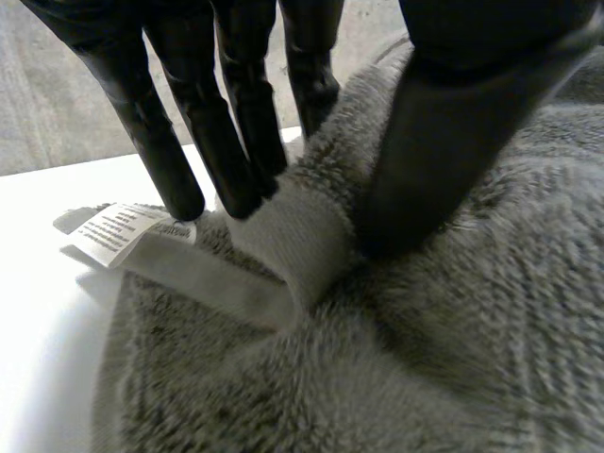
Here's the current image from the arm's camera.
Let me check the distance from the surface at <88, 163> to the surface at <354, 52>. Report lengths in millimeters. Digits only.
570
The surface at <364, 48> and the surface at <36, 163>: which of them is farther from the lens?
surface at <364, 48>
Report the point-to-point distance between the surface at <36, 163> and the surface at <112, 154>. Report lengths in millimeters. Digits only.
94
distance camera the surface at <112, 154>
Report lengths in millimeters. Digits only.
536
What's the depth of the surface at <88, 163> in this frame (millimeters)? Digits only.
500
